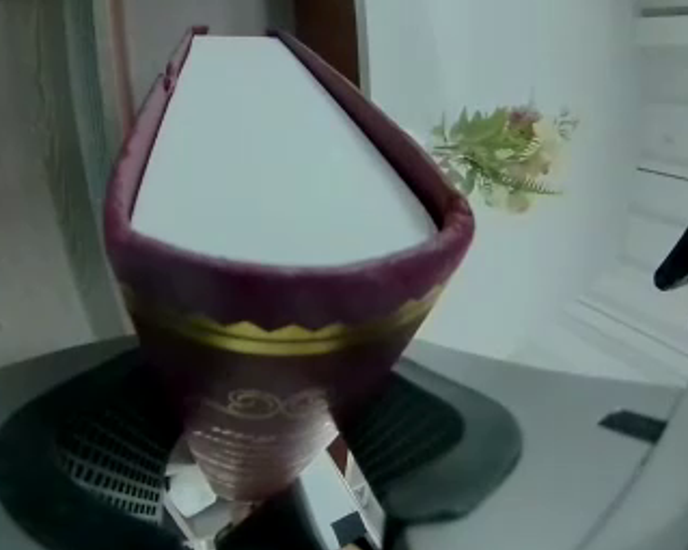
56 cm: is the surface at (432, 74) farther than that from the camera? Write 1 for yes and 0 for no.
0
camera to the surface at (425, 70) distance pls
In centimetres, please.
43.7
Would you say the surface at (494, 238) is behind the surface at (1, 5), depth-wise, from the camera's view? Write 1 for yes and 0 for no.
1
